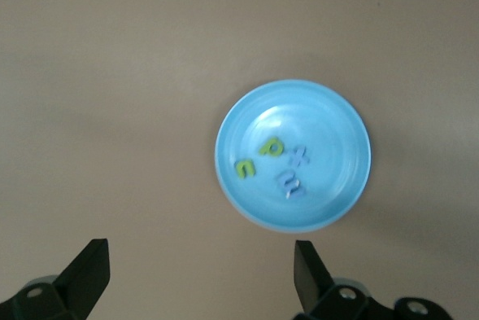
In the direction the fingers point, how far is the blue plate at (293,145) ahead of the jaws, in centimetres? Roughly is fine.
Roughly 27 centimetres.
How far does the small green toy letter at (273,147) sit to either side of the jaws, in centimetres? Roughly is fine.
Best guess: 8 centimetres to the right.
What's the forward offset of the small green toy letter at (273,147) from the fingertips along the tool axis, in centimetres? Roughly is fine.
About 28 centimetres, forward only.
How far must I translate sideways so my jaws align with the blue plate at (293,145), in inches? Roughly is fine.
4 inches to the right, approximately.
